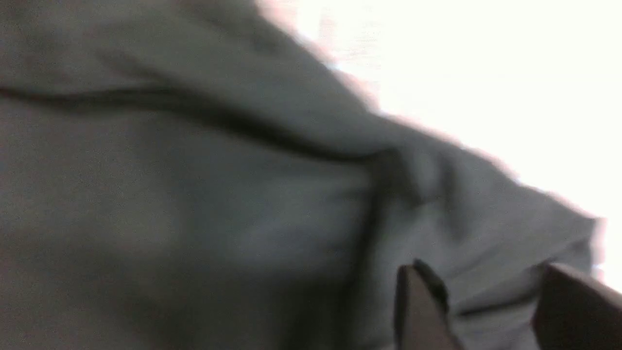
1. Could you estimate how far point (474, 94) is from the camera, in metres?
0.241 metres.
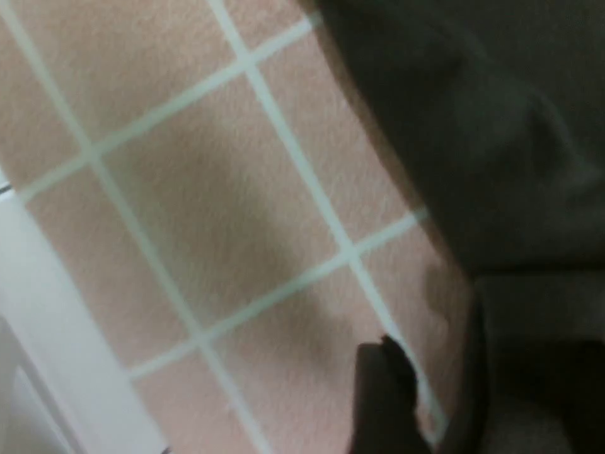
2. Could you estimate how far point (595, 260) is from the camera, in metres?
0.132 metres.
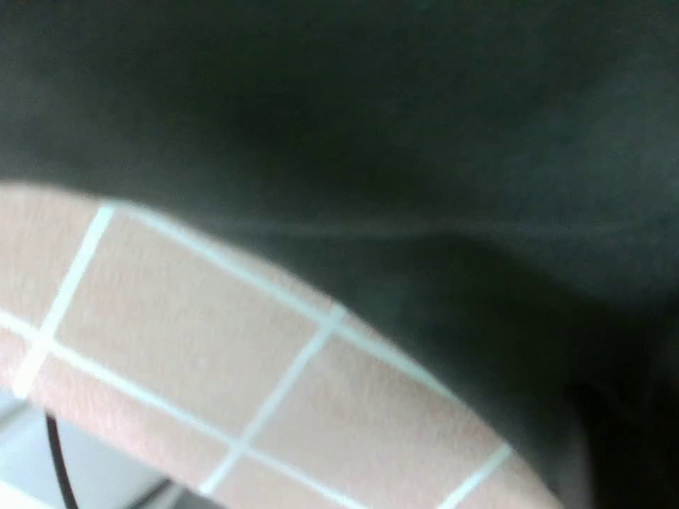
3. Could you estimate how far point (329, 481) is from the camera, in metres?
0.161 metres.
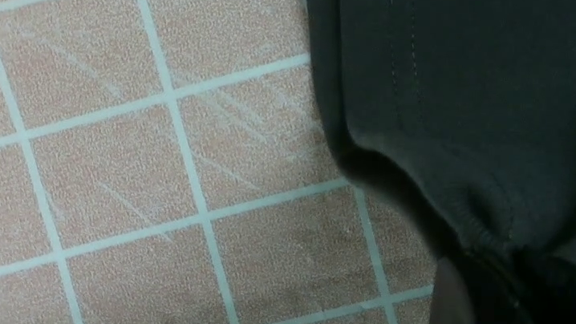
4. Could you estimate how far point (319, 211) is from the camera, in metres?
0.227 metres.
